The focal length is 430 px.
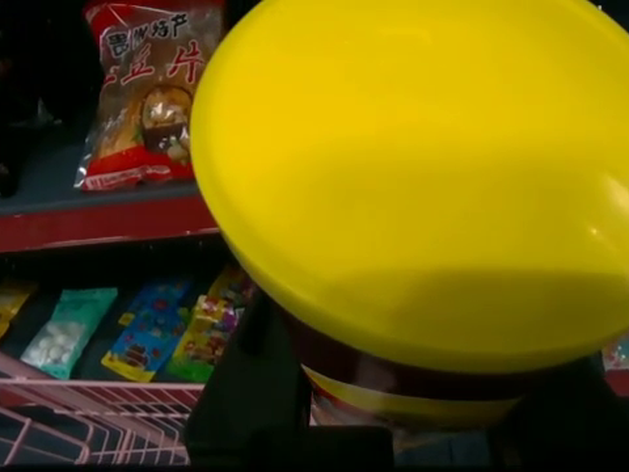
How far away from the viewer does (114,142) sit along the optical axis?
0.48 metres

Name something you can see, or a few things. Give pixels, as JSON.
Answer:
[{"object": "pink cart", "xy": [54, 407]}]

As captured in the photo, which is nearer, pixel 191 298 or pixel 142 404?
pixel 142 404

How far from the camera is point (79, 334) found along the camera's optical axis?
90.2 centimetres

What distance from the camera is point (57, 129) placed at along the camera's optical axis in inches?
25.62

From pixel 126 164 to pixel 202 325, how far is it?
419mm

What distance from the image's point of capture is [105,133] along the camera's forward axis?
49.2 cm

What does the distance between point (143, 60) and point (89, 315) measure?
63.1 centimetres

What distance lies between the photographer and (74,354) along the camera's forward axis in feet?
2.88

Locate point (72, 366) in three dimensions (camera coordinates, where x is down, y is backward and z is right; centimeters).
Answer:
(25.4, -86.8, -46.4)

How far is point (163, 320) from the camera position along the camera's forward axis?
0.85 m

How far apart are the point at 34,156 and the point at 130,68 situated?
213 mm

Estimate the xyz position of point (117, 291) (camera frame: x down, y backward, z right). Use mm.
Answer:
(122, -964, -422)

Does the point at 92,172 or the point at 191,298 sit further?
the point at 191,298

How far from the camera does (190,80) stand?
47.2 cm

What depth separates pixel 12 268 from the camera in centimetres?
114.0

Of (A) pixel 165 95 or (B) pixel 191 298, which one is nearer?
(A) pixel 165 95

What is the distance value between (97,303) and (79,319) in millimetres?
44
